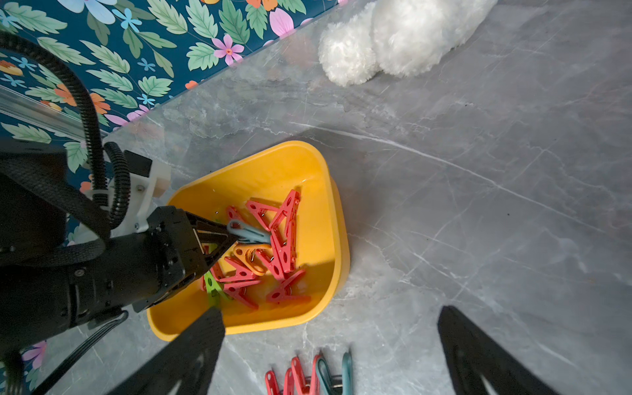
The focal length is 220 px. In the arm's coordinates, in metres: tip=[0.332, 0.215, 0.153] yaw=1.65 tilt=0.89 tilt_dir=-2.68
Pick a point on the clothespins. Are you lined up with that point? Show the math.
Clothespins: at (276, 244)
Spot straight below the gripper: (386, 295)
Gap right in the picture: about -0.123 m
Gap up in the picture: about 0.050 m
Picture right, in the arm's axes = (cos(yaw), sin(yaw)) = (cos(1.65), sin(1.65)) = (-0.079, 0.997)
Picture up, in the arm's axes = (-sin(yaw), cos(yaw)) = (-0.997, -0.079)
Move = gap right * picture right + gap up * picture up = -0.123 * (-0.079, 0.997) + 0.050 * (-0.997, -0.079) = (-0.040, -0.127) m
New position = tip + move = (0.332, 0.215) + (-0.040, -0.127) = (0.292, 0.088) m
Distance to move = sqrt((-0.040)^2 + (-0.127)^2) = 0.133 m
Lined up (within 0.02 m)? 0.133 >= 0.02, so no
